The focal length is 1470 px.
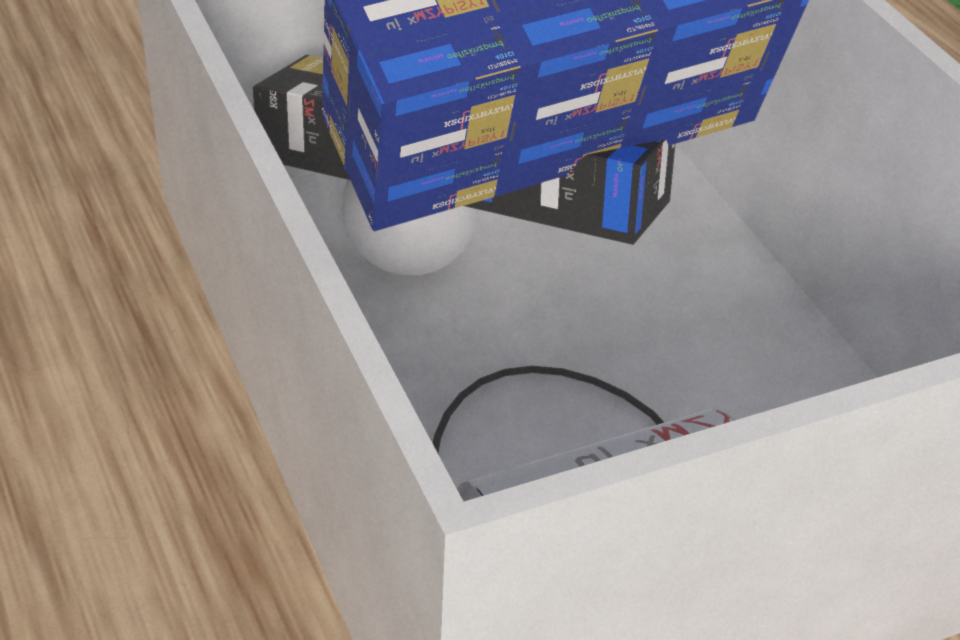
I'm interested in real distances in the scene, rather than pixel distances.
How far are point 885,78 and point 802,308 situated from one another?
143mm

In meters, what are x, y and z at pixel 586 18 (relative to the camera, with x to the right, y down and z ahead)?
(0.041, -0.117, 0.571)

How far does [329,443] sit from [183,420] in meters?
0.160

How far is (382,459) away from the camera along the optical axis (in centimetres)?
47.6

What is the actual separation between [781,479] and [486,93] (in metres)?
0.188

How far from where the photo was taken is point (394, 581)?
503 millimetres

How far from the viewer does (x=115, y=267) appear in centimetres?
76.4

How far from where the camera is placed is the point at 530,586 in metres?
0.462

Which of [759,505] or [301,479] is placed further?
[301,479]

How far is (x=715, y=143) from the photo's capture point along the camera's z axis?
817 mm

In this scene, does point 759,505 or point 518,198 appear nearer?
point 759,505

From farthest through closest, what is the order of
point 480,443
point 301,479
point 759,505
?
point 480,443 > point 301,479 > point 759,505

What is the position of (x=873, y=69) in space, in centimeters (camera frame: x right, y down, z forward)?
(17.8, -11.4, 66.6)

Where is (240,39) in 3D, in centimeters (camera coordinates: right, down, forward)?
(-12.2, -14.3, 75.0)

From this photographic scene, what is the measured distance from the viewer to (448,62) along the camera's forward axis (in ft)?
1.818

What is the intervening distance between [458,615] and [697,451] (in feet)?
0.295

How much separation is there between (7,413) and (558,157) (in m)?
0.284

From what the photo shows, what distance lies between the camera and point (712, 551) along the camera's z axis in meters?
0.492

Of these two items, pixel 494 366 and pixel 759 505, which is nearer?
pixel 759 505

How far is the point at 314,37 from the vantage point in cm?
76.7

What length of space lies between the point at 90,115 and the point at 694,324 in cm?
37.7

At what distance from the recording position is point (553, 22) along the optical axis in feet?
1.866

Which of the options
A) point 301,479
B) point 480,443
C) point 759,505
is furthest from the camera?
point 480,443
